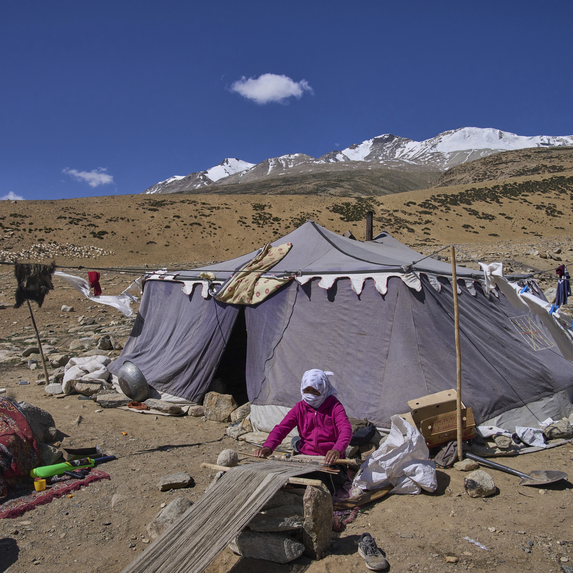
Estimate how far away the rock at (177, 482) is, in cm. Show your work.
Edge pixels: (156, 486), (193, 480)
True size ≈ 28.5 cm
Apparent size = √((193 − 156)² + (486 − 480)²) = 37 px
Focal length ≈ 570 px
Depth = focal length × true size ÷ apparent size = 570 × 28.5 ÷ 37 = 439.1 cm
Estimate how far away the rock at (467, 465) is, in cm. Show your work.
Edge pixels: (453, 466), (479, 464)
True size ≈ 21.4 cm
Apparent size = √((479 − 453)² + (466 − 464)²) = 26 px
Depth = focal length × true size ÷ apparent size = 570 × 21.4 ÷ 26 = 469.2 cm
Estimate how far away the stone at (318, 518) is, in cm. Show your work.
Edge pixels: (317, 487), (317, 559)
True size ≈ 42.6 cm
Apparent size = 559 − 487 = 72 px
Depth = focal length × true size ÷ apparent size = 570 × 42.6 ÷ 72 = 337.2 cm
